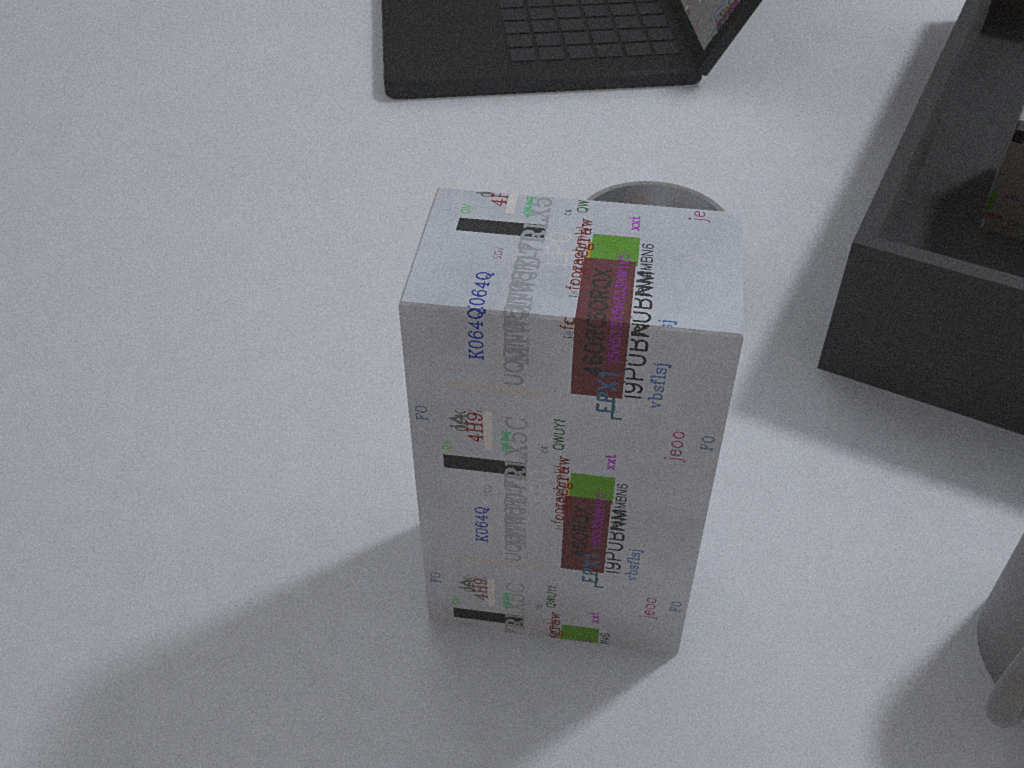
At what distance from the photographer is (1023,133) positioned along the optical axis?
0.53 meters

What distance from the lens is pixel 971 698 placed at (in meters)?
0.39

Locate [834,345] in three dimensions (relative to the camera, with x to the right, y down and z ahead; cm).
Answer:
(15.0, -1.8, 49.7)

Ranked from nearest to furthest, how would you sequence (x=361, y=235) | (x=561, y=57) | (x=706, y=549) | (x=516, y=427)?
(x=516, y=427)
(x=706, y=549)
(x=361, y=235)
(x=561, y=57)

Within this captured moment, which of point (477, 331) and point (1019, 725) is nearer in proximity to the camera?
point (477, 331)

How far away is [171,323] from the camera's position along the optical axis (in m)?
0.53

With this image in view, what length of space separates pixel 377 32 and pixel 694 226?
493mm

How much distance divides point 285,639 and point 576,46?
458 mm

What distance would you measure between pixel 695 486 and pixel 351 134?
40.3 cm

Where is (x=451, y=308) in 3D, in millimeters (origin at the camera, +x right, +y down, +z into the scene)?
(-17, -21, 296)

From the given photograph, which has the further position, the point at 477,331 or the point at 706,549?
the point at 706,549

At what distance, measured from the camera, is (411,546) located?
1.432 ft

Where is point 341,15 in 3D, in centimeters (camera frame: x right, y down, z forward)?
(-12.2, -26.3, 76.7)

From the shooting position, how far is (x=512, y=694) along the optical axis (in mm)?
390

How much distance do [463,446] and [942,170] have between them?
16.42 inches

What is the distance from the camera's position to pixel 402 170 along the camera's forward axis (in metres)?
0.63

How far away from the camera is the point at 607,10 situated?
2.449ft

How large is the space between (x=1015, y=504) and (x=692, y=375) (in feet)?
0.75

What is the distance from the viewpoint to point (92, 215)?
1.957ft

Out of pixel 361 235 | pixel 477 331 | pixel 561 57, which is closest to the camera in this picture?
pixel 477 331

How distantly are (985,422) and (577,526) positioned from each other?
23.4cm

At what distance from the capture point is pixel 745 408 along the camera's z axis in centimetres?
49.2
